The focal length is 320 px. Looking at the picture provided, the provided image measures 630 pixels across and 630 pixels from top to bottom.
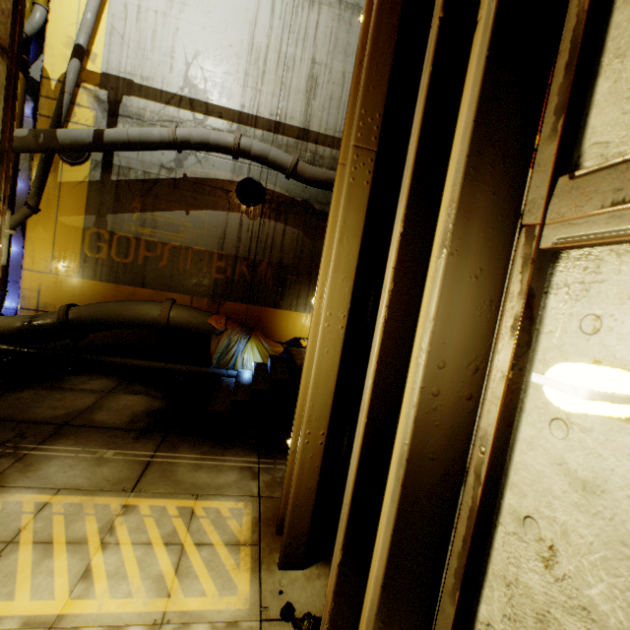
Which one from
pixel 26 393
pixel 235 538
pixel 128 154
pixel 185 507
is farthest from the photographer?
pixel 128 154

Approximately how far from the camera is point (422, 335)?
1145mm

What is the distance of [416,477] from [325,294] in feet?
6.17

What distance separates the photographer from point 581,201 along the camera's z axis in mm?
836

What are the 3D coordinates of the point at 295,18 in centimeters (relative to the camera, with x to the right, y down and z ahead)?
(-55, -851, 903)

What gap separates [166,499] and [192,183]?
26.7 feet

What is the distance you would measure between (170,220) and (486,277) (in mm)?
9542

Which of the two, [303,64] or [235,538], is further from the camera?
[303,64]

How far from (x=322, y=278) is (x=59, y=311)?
25.0ft

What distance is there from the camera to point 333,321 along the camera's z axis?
2871 millimetres

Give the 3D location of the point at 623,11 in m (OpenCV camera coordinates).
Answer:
(0.83, -0.82, 0.85)

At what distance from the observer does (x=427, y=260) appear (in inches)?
59.7

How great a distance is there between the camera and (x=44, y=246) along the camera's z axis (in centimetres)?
850

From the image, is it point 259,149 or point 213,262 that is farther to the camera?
point 213,262

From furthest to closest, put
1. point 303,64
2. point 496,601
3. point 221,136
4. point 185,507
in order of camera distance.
point 303,64
point 221,136
point 185,507
point 496,601

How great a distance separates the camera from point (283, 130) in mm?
9289

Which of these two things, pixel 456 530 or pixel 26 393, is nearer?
pixel 456 530

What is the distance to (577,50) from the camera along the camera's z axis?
901 millimetres

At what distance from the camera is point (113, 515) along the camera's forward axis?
3.34 meters

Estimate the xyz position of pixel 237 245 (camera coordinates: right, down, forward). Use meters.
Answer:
(-2.30, -2.07, 9.39)

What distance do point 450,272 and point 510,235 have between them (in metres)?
0.26

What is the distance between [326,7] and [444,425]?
12.3 meters

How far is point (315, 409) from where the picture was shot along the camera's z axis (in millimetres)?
2928
